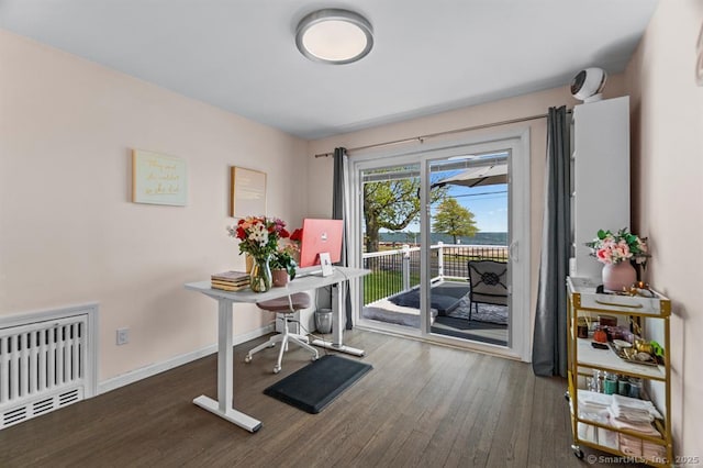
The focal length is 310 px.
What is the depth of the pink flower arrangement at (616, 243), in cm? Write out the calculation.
Edges: (586, 246), (646, 242)
True span ≈ 34.0 cm
Apparent span = √((646 − 586)² + (246 − 242)²) = 60 px
Distance from the camera = focal length × true span / apparent span = 310 × 34.0 / 60 = 175.7 cm
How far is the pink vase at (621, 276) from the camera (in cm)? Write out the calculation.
Edges: (601, 276), (637, 276)
True span ≈ 19.6 cm
Apparent span = 637 − 601 = 36 px
Distance from the camera = focal length × true span / apparent span = 310 × 19.6 / 36 = 168.8 cm
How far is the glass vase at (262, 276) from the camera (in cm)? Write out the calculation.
Edges: (262, 256), (261, 292)
True span ≈ 23.8 cm
Apparent span = √((262 − 261)² + (292 − 256)²) = 36 px
Distance from the camera = focal length × true span / apparent span = 310 × 23.8 / 36 = 204.9 cm
